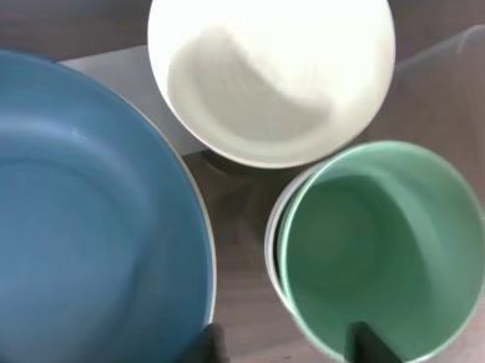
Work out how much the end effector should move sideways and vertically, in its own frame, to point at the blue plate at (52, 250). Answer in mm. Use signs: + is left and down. (130, 50)
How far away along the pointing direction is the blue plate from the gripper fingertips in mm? 116
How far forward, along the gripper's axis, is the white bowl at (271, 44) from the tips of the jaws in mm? 179
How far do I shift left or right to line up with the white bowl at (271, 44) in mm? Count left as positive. 11
